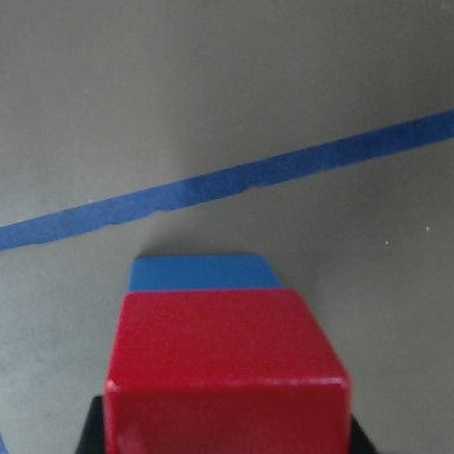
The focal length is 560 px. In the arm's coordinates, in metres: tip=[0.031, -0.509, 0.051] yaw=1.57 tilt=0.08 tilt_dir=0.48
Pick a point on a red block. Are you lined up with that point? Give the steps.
Red block: at (226, 402)
Where the gripper would land: (198, 342)
Gap right in the picture ≈ -0.001 m
Gap up in the picture ≈ 0.028 m, after correcting for the viewing angle (in raw pixels, the point is below the landing spot)
Picture right, in the arm's axes = (cos(yaw), sin(yaw)) = (cos(1.57), sin(1.57)) = (0.001, 1.000)
Picture up, in the arm's axes = (-sin(yaw), cos(yaw)) = (-1.000, 0.001)
Move = gap right · picture right + gap up · picture up = -0.001 · (0.001, 1.000) + 0.028 · (-1.000, 0.001) = (-0.028, -0.001) m
New position = tip + move = (0.031, -0.509) + (-0.028, -0.001) = (0.003, -0.510) m
Length of the move = √((-0.028)² + (-0.001)²) = 0.028 m
Lined up (within 0.02 m)? 0.028 ≥ 0.02, so no
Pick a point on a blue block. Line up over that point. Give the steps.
Blue block: at (202, 272)
Where the gripper would land: (198, 342)
Gap right in the picture ≈ 0.000 m
Gap up in the picture ≈ 0.034 m
Picture right, in the arm's axes = (cos(yaw), sin(yaw)) = (cos(1.57), sin(1.57)) = (0.001, 1.000)
Picture up, in the arm's axes = (-sin(yaw), cos(yaw)) = (-1.000, 0.001)
Move = gap right · picture right + gap up · picture up = 0.000 · (0.001, 1.000) + 0.034 · (-1.000, 0.001) = (-0.034, 0.000) m
New position = tip + move = (0.031, -0.509) + (-0.034, 0.000) = (-0.003, -0.509) m
Length of the move = √((-0.034)² + 0.000²) = 0.034 m
Already lined up (within 0.02 m)? 0.034 ≥ 0.02, so no
